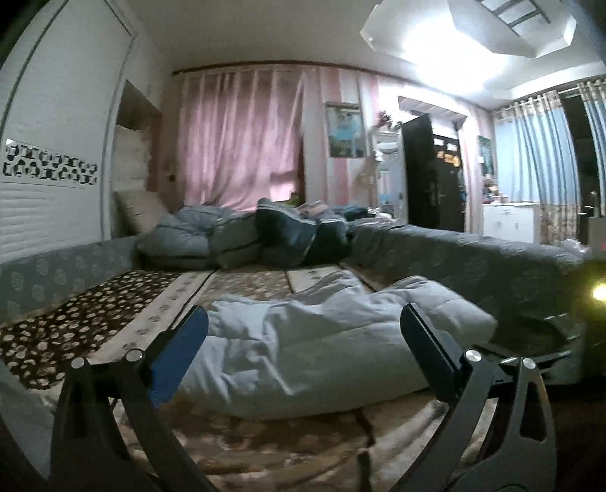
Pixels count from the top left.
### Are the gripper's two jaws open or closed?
The jaws are open, with a wide gap between them.

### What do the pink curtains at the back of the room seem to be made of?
They seem to be made of fabric.

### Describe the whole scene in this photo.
A puffy pale item lies on a patterned covering in a room, between the two dark jaws of a gripper. Behind it are a pile of cushions or bedding, pink curtains and a striped wall. On the right there are a dark door, a white cabinet and light blue curtains.

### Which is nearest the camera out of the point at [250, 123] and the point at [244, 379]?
The nearer one is the point at [244, 379].

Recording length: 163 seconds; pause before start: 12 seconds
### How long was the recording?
163 seconds

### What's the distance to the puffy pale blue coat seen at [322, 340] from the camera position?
328 mm, roughly.

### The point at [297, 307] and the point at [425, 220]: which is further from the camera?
The point at [425, 220], by depth.

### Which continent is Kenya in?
Kenya is in Africa.

